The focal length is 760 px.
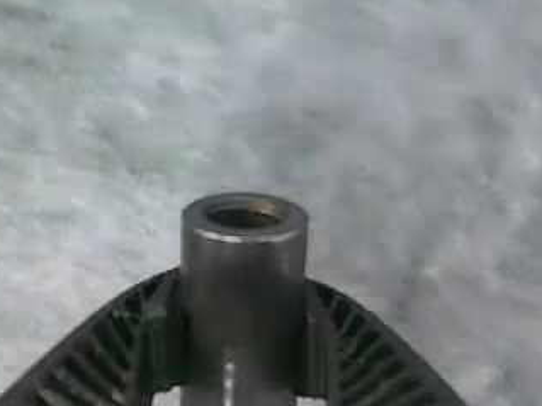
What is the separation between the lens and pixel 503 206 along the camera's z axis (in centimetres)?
14.9

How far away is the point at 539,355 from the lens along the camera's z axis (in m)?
0.151

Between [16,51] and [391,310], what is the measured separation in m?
0.088

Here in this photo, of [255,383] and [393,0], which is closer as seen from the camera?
[255,383]

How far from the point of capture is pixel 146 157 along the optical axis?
14.9cm

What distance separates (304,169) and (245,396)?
49 mm

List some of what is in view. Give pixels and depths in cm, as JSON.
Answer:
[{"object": "dark sleeve", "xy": [243, 250], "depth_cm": 11.2}]

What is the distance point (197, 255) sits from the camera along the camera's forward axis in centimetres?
11.5

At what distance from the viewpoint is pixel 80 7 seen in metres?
0.147

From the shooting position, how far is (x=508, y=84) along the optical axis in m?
0.147

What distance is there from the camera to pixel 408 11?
0.482 feet

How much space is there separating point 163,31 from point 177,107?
1.5 centimetres

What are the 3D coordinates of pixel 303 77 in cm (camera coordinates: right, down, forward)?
(0.6, -2.5, 14.8)

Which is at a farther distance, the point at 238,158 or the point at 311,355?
the point at 238,158

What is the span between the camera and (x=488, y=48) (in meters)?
0.147

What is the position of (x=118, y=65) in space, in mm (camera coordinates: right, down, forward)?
(-29, -27, 148)

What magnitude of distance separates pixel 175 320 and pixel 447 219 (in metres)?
0.060
